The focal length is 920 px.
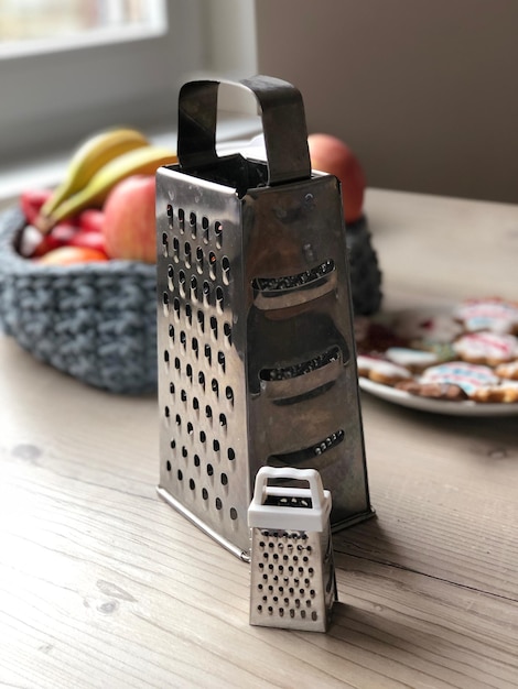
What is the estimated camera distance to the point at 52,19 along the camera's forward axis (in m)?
1.64

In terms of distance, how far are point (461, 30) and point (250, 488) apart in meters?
0.61

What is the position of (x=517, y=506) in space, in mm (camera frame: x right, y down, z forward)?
(187, 117, 663)

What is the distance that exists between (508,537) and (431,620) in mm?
107

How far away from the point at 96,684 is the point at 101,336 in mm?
386

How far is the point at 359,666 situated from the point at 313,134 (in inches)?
27.1

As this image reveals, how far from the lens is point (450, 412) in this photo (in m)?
0.76

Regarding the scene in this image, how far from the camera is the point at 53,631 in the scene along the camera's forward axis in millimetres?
548

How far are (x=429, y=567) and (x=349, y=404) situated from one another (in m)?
0.12

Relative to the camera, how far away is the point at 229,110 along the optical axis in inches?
67.2

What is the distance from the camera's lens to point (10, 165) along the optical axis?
5.06ft

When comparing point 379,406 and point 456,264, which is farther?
point 456,264

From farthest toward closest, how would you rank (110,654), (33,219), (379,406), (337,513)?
1. (33,219)
2. (379,406)
3. (337,513)
4. (110,654)

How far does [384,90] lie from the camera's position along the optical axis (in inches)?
42.9

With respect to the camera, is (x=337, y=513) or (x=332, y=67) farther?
(x=332, y=67)

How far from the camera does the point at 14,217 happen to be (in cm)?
101

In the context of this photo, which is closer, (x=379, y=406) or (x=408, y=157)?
(x=379, y=406)

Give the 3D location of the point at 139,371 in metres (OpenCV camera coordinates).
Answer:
(-0.11, 0.02, 0.84)

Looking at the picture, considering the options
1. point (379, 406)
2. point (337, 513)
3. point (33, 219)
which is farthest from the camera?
point (33, 219)

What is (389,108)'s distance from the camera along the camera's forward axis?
1095 millimetres

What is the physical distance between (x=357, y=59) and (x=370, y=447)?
0.55 metres

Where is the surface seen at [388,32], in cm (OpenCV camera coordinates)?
(14, -35, 103)

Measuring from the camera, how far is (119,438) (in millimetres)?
789
